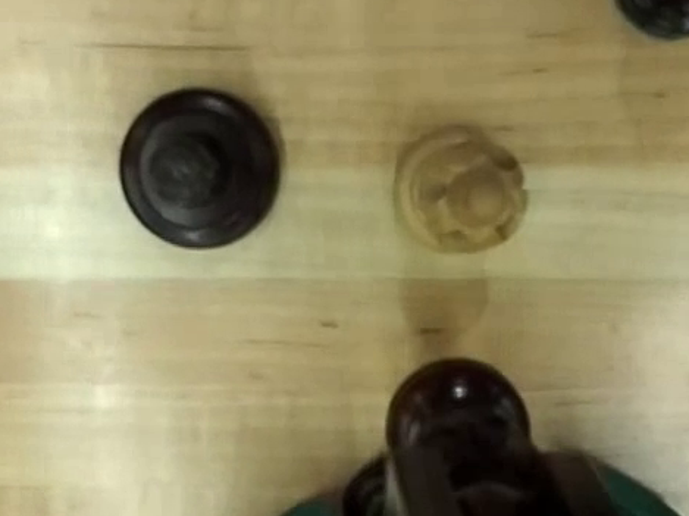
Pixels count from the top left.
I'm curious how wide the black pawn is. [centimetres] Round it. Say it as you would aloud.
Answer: Four centimetres
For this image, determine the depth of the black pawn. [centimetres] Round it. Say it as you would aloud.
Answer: Twenty-four centimetres
